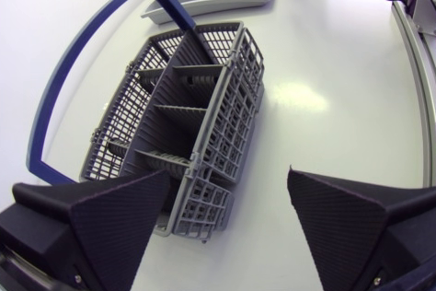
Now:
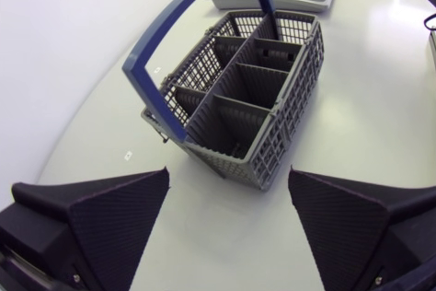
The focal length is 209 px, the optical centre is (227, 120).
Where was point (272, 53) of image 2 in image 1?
[197, 80]
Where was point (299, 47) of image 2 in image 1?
[220, 69]
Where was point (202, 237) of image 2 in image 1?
[174, 280]
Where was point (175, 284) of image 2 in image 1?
out of view
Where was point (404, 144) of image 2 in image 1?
[377, 148]
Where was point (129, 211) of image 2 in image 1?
on the gripper
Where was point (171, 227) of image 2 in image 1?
[146, 273]
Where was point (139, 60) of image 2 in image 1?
[33, 159]
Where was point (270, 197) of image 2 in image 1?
[230, 236]
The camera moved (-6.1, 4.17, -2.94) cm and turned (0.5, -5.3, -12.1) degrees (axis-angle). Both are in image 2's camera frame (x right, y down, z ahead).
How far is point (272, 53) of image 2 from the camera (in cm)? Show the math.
Match in image 1: (197, 80)
Lens distortion: small
Corrected for the turn = (197, 80) rotated by (-0.5, 5.3, 12.1) degrees = (225, 79)
Disparity in x = 225 − 272 = -47 px
Pixels from centre = 225 − 227 = -2 px
Depth = (focal length × move right − pixels from centre × move ahead) / disparity = (209 × (-6.1) − (-2) × (-2.94)) / (-47) = (-1274.9 − 5.88) / (-47) = -1280.78 / (-47) = 27.3 cm
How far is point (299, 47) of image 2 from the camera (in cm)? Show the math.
Match in image 1: (220, 69)
Lens distortion: too large to triangulate
Depth by eye ≈ 23.6 cm
